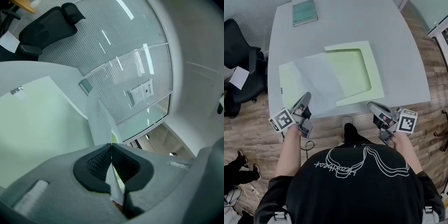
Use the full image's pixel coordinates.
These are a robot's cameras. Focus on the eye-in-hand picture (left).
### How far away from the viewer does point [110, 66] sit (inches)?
approximately 29.7 inches

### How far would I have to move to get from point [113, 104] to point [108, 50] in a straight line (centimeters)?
approximately 78.1 centimeters

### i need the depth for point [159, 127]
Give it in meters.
approximately 4.004 meters

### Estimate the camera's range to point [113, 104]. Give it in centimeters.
approximately 108.8 centimeters

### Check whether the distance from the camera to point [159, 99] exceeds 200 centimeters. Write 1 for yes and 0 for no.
0

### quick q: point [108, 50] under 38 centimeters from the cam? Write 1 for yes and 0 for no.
0

